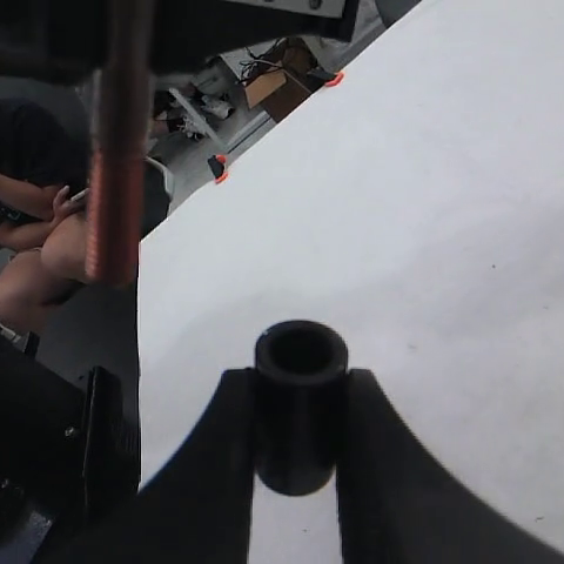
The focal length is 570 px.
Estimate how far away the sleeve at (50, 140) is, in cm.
163.1
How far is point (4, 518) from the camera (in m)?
0.458
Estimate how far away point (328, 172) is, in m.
0.516
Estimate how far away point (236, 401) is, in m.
0.100
